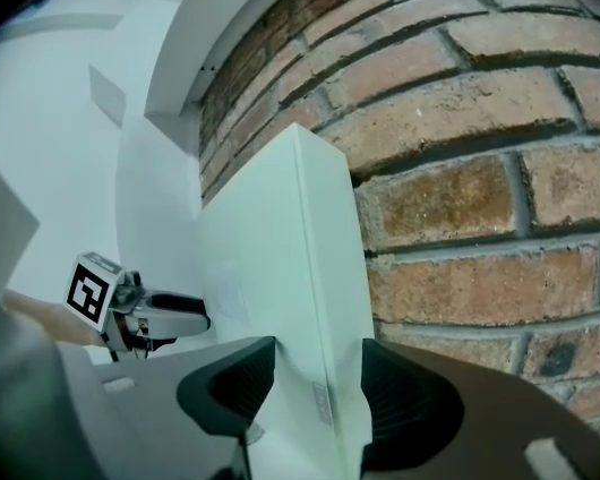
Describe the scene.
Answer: A gripper with two black fingertips is at a tall, pale box-shaped object beside a brick wall. On the left, another gripper-like device carrying a black and white square marker is near the same object. The background on the left is mostly white.
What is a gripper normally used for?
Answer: It is used to grasp, hold and move objects.
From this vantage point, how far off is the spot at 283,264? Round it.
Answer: Approximately 9 cm.
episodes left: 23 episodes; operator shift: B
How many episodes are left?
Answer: 23 episodes
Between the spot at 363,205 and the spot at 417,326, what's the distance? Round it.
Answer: Approximately 10 cm.
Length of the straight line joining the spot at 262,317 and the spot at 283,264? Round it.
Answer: Approximately 4 cm.
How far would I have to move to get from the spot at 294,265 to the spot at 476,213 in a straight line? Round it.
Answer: Approximately 11 cm.
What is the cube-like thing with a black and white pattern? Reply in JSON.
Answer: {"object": "fiducial marker"}
